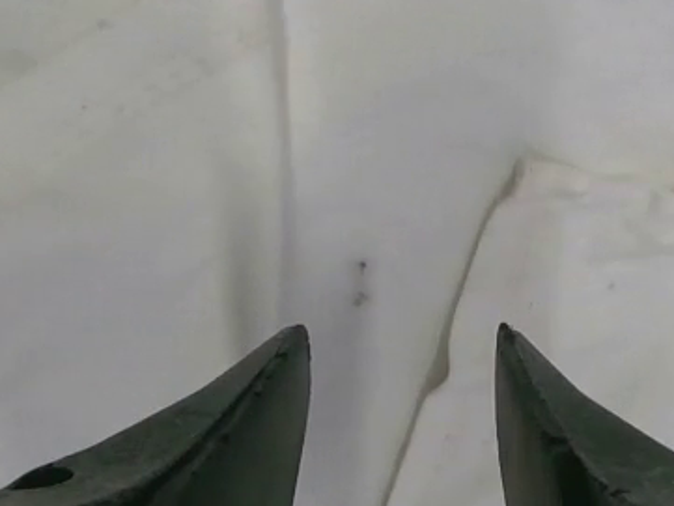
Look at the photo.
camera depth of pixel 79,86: 7.3 inches.
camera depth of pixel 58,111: 7.4 inches.
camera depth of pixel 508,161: 8.7 inches.
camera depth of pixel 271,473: 4.6 inches.
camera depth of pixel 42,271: 8.2 inches.
